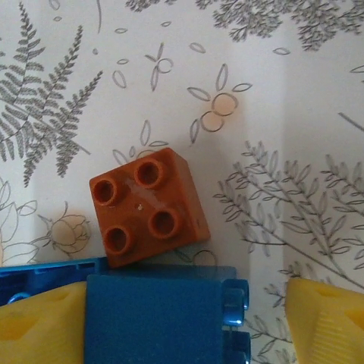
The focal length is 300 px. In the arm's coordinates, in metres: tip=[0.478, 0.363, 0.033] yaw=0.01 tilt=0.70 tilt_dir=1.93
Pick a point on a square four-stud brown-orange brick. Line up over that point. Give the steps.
Square four-stud brown-orange brick: at (148, 205)
Going straight down, the gripper lands at: (192, 294)
Error right in the picture ≈ -0.012 m
Error up in the picture ≈ 0.027 m
Picture right, in the arm's axes = (cos(yaw), sin(yaw)) = (cos(0.01), sin(0.01)) = (1.000, 0.010)
Picture up, in the arm's axes = (-sin(yaw), cos(yaw)) = (-0.010, 1.000)
Move = error right · picture right + error up · picture up = -0.012 · (1.000, 0.010) + 0.027 · (-0.010, 1.000) = (-0.012, 0.027) m
Goal = tip + move = (0.478, 0.363) + (-0.012, 0.027) = (0.466, 0.390) m
Length of the move = √((-0.012)² + 0.027²) = 0.030 m
Lined up before the move (within 0.02 m)? 0.030 ≥ 0.02, so no
